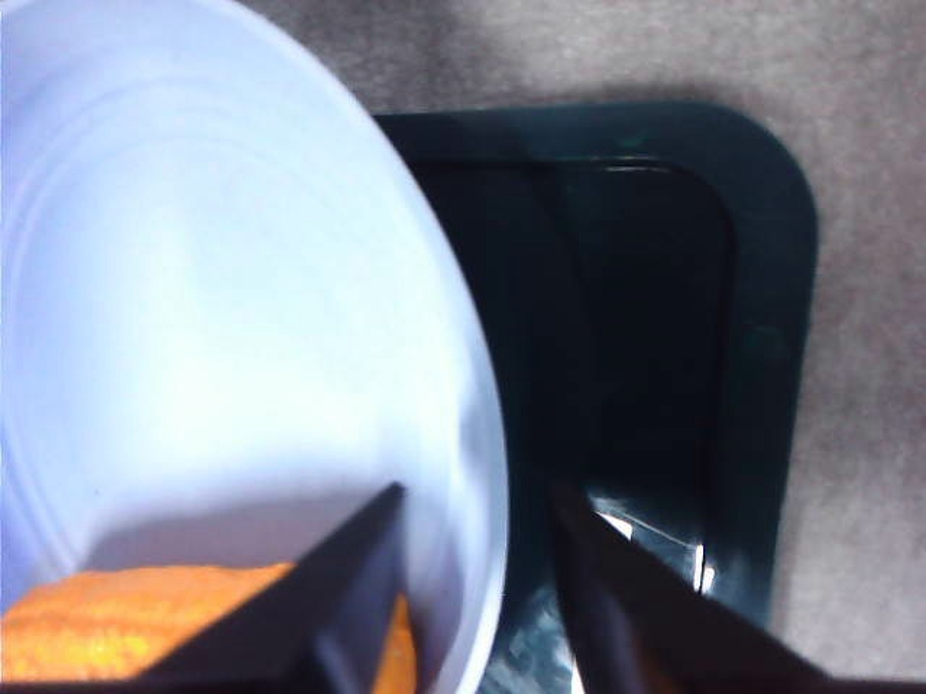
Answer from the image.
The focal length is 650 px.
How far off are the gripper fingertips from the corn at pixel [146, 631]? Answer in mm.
74 millimetres
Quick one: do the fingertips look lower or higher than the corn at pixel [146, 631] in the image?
higher
